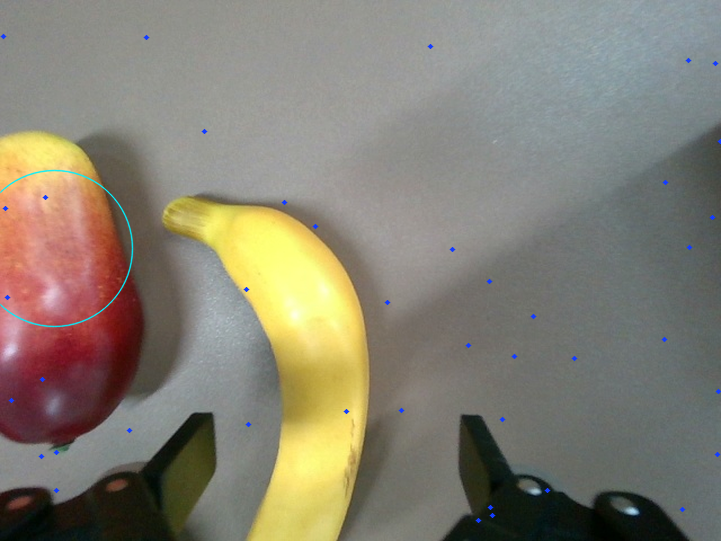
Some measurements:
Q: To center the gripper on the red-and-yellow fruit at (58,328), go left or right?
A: left
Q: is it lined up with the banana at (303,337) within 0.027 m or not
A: no
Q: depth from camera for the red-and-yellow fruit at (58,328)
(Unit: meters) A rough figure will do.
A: approx. 0.15 m
